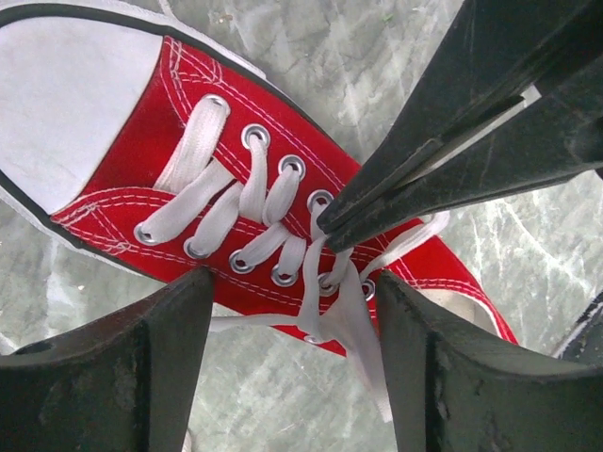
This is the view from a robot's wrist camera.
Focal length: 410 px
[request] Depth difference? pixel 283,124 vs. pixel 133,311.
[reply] 4.2 cm
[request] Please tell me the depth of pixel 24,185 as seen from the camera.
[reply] 12.3 cm
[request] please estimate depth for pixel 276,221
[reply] 14.3 cm
